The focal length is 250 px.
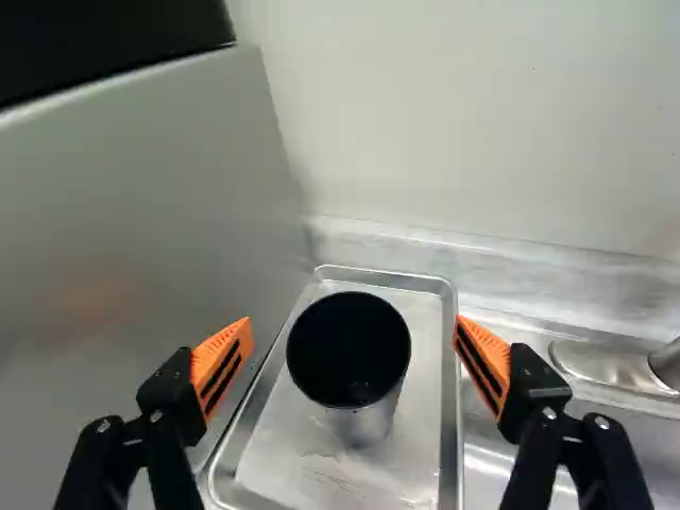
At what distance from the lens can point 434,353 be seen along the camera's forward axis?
0.33m

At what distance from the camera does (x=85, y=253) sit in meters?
0.13

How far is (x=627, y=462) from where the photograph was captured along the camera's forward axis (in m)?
0.08

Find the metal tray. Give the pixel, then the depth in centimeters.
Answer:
(422, 426), 27.9 centimeters

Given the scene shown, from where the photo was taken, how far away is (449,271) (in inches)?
15.11

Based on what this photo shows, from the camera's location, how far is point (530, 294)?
14.52 inches

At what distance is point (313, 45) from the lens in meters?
0.27

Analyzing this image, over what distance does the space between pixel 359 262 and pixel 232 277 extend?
0.740ft

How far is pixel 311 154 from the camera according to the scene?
0.36 meters

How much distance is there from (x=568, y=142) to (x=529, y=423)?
0.961 ft

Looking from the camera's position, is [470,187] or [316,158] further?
[316,158]

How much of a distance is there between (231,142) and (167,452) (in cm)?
21.1

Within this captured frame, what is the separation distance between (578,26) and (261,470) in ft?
1.65

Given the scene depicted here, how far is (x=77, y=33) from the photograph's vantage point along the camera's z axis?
0.12 metres

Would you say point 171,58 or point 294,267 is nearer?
point 171,58

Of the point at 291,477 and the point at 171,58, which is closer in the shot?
the point at 171,58

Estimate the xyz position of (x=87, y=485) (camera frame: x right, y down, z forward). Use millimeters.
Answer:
(-87, 73, 80)

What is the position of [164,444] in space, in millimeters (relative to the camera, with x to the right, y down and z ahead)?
(-70, 67, 93)
